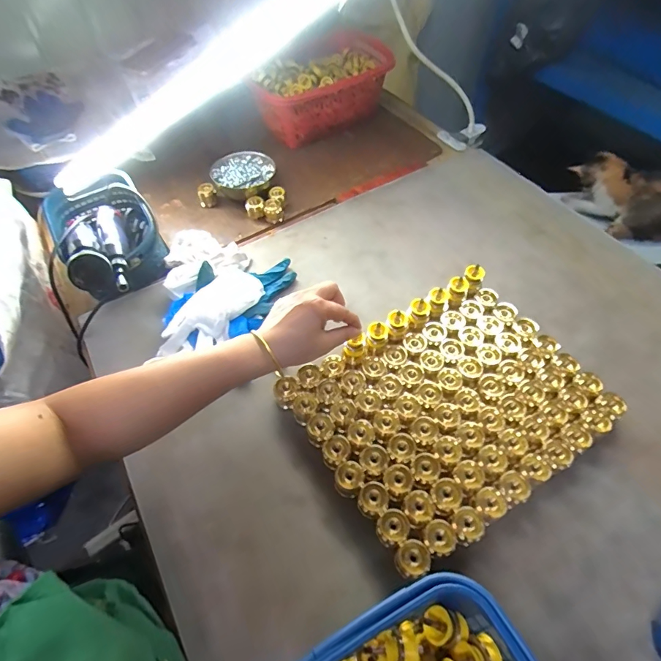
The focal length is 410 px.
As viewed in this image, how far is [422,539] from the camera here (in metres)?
0.391

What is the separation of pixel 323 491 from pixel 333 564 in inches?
2.68

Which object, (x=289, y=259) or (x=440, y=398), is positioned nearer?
(x=440, y=398)

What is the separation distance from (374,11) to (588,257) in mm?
788

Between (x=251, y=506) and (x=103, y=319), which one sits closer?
(x=251, y=506)

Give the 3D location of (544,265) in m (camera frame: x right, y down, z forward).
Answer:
(0.314, -0.096, 0.597)

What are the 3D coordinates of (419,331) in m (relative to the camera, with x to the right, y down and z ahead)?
(0.113, 0.001, 0.518)

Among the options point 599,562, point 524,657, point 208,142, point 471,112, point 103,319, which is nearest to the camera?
point 524,657

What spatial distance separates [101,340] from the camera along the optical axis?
22.68 inches

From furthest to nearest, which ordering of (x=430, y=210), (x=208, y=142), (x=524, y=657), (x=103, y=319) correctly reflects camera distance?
(x=208, y=142), (x=430, y=210), (x=103, y=319), (x=524, y=657)

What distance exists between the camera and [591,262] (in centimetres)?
59.5

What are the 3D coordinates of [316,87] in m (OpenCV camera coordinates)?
(-0.025, -0.446, 0.747)

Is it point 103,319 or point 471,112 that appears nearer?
point 103,319

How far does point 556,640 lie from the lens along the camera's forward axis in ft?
1.189

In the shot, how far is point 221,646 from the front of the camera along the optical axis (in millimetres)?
366

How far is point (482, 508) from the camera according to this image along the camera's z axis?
407 mm

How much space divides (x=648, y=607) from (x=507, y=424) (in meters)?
0.194

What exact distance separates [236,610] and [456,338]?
14.91 inches

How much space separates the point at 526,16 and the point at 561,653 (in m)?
1.282

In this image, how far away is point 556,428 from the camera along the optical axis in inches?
17.88

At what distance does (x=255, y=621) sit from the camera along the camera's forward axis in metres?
0.376

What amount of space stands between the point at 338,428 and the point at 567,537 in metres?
0.252

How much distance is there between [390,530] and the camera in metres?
0.393
